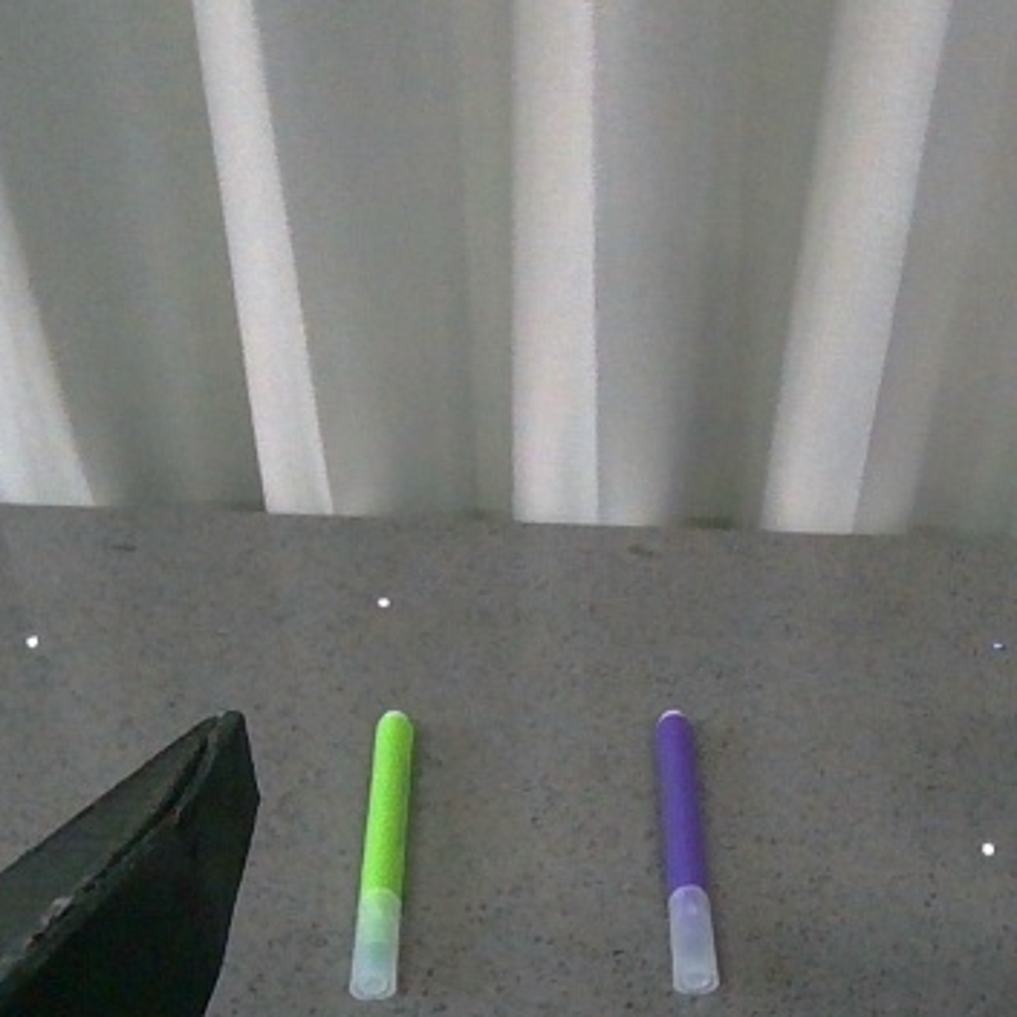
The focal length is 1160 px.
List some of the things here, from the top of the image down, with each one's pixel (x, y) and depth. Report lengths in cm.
- purple marker: [691, 925], 41.8 cm
- green marker: [374, 975], 39.7 cm

